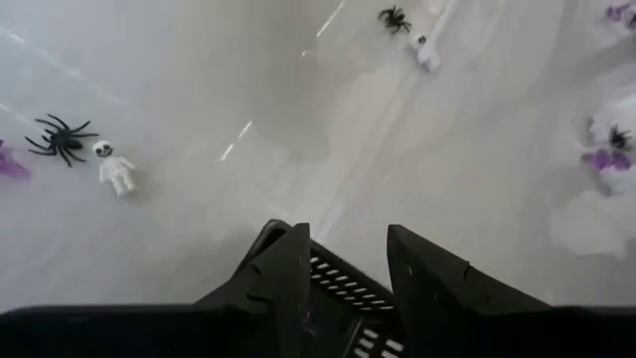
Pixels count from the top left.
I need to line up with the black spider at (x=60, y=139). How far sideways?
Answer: Best guess: 16.8 cm left.
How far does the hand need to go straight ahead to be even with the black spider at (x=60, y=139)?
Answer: Something like 9.2 cm.
